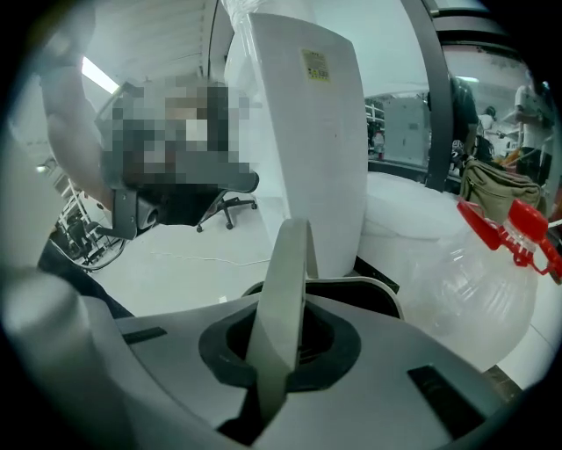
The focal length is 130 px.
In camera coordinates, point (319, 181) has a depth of 11 in.
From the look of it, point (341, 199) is 13 in from the camera.
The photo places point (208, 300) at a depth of 24 in.
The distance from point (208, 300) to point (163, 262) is 27 in.
